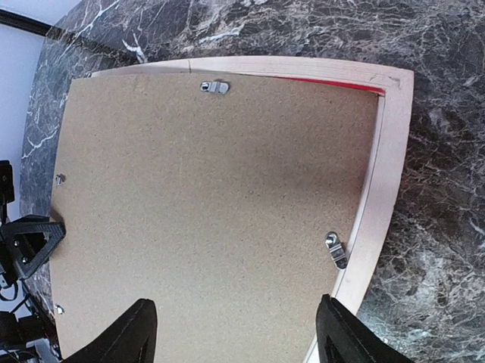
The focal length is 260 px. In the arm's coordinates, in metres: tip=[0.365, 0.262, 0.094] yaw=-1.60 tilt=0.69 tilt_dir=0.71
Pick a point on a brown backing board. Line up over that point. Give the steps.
Brown backing board: pixel (199, 200)
Spot straight below the gripper: (290, 269)
Gap right in the picture: about -0.063 m
Gap up in the picture: about 0.042 m
Picture right, in the arm's axes = (cos(yaw), sin(yaw)) = (cos(-1.60), sin(-1.60)) = (-0.029, -1.000)
Picture up, in the arm's axes = (-sin(yaw), cos(yaw)) = (1.000, -0.029)
Move = gap right * picture right + gap up * picture up = -0.063 * (-0.029, -1.000) + 0.042 * (1.000, -0.029) = (0.044, 0.062) m
Goal = tip + move = (0.365, 0.262) + (0.044, 0.062) = (0.409, 0.324) m
Distance to move = sqrt(0.044^2 + 0.062^2) = 0.076 m
Already lined up (within 0.02 m)? 0.076 >= 0.02, so no
